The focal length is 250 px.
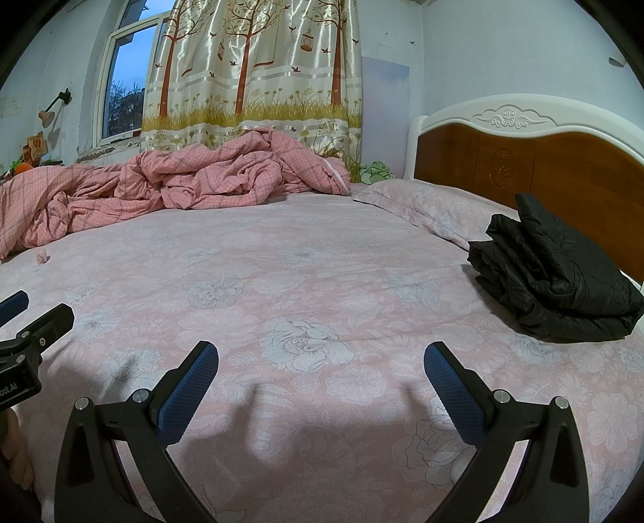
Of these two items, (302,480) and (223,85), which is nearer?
(302,480)

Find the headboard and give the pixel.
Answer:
(523, 160)

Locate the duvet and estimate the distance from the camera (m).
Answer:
(181, 181), 0.689 m

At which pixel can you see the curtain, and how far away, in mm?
(257, 68), 916 mm

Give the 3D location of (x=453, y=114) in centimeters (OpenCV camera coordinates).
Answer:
(63.0, -75.5, 88.8)

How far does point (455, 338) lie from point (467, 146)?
0.998 m

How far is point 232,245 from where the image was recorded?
439 mm

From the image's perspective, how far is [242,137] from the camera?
81.1 cm

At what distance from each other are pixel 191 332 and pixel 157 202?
69.4 cm

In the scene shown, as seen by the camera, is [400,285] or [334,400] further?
[400,285]

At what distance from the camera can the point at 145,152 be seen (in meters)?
0.610

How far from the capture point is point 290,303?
0.888 feet

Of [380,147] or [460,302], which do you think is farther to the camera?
[380,147]

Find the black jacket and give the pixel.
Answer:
(555,277)

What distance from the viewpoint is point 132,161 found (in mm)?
583

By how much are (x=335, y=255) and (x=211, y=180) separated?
0.525 metres

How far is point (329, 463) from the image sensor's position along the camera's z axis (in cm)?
11.2

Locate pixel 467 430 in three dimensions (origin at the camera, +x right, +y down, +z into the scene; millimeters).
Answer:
(50, 55, 61)

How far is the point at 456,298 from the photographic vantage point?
291mm

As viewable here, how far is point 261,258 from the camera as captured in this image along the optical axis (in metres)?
0.388

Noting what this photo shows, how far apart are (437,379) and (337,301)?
0.608ft
